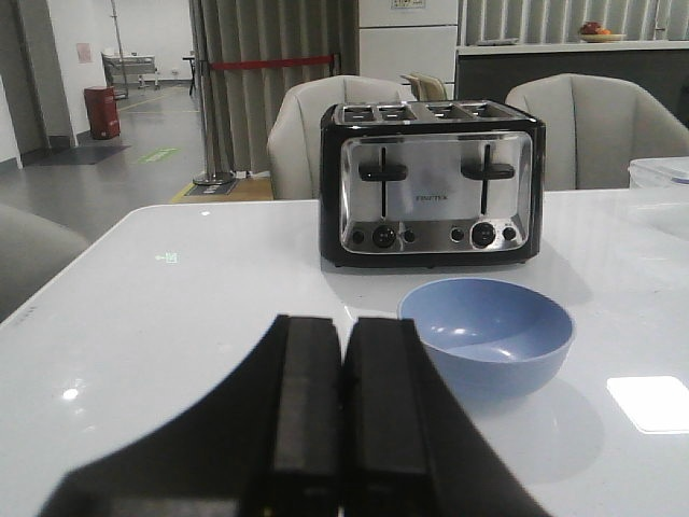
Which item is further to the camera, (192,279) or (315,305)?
(192,279)

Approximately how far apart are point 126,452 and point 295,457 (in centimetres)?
2.2

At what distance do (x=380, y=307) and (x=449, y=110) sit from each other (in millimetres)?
315

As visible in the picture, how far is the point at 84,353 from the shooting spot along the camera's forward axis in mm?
489

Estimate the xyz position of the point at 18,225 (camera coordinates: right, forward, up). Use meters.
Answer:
(-0.412, 0.672, 0.011)

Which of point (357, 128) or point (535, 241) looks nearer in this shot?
point (357, 128)

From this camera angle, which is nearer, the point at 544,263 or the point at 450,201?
the point at 450,201

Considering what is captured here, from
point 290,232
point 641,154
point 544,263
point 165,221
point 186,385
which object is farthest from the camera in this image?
point 641,154

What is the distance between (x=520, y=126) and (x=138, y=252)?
51.6 centimetres

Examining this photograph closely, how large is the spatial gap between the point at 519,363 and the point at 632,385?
0.439ft

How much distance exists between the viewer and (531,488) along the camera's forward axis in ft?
1.081

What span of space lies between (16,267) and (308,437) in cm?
69.8

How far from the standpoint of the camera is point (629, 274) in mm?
619

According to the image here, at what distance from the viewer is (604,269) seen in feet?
2.081

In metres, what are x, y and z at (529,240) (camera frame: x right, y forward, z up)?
(0.216, 0.623, -0.007)

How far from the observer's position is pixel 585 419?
387 mm

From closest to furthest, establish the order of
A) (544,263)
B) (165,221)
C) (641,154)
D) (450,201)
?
(450,201) → (544,263) → (165,221) → (641,154)

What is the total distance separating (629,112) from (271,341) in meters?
1.592

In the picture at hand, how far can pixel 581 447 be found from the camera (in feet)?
1.185

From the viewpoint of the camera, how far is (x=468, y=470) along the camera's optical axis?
71 millimetres

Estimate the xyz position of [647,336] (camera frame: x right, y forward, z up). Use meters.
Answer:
(0.279, 0.492, -0.094)

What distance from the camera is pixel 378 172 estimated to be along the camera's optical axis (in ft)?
1.921

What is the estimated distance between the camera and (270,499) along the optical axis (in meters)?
0.071
